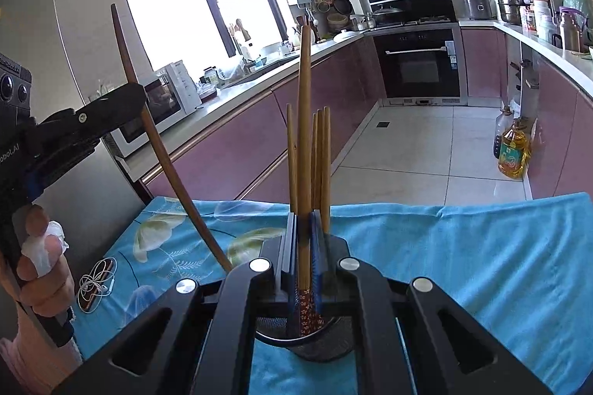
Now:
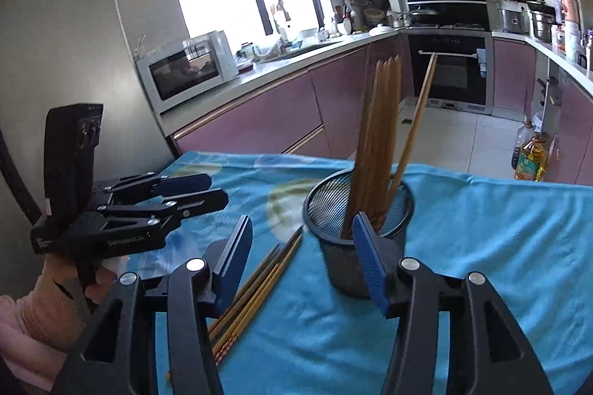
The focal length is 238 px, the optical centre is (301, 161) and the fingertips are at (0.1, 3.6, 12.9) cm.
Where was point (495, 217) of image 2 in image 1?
[471, 255]
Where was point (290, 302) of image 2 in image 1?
[253, 365]
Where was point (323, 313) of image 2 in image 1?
[284, 376]
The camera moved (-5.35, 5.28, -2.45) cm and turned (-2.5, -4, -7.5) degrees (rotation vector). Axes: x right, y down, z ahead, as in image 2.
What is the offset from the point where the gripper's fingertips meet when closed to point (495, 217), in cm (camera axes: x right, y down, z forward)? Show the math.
Same point in image 1: (471, 255)
Lens distortion: too large to triangulate
Estimated depth ≈ 21.5 cm
Right of the camera ≈ 24.2 cm
Down from the camera ≈ 6.9 cm
Offset = (right, down, depth) - fingertips = (24.2, 6.9, 21.5) - (0.1, 3.6, 12.9) = (24.1, 3.3, 8.6) cm
Between the fingers? no
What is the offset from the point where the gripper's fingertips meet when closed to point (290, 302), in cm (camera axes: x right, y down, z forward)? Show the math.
Same point in image 1: (253, 365)
Lens distortion: too large to triangulate
Estimated depth ≈ 21.7 cm
Right of the camera ≈ -1.2 cm
Down from the camera ≈ 14.7 cm
Offset = (right, down, depth) - fingertips = (-1.2, 14.7, 21.7) - (0.1, 3.6, 12.9) = (-1.3, 11.1, 8.8) cm
Between the fingers? no
